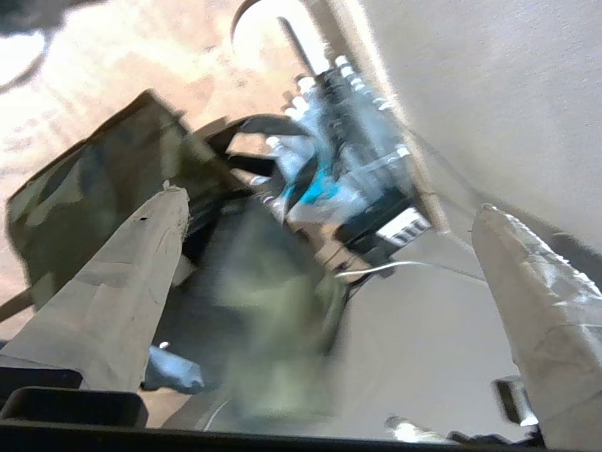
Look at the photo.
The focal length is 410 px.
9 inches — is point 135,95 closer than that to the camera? No.
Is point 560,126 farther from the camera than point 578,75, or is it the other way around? Point 560,126.
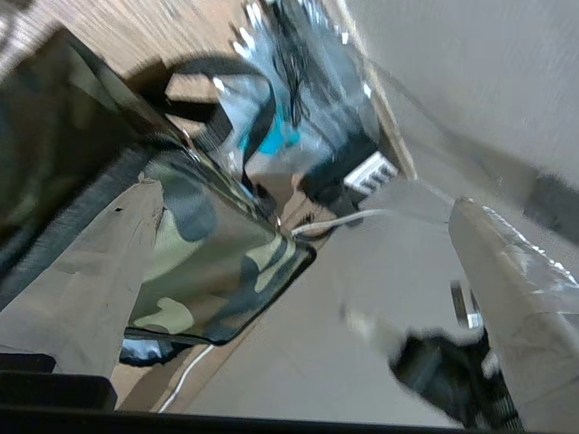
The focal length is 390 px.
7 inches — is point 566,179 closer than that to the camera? No.
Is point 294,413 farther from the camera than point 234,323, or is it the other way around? Point 294,413.
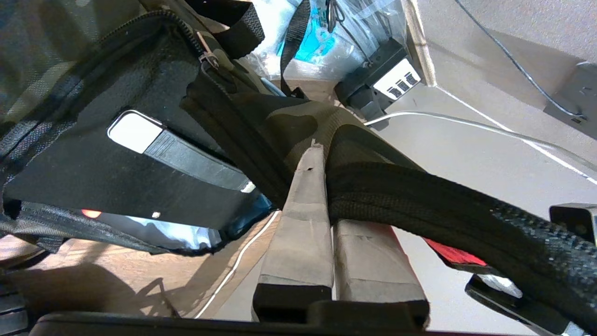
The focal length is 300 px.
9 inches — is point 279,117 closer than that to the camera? Yes.
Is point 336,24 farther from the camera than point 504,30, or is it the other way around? Point 336,24.
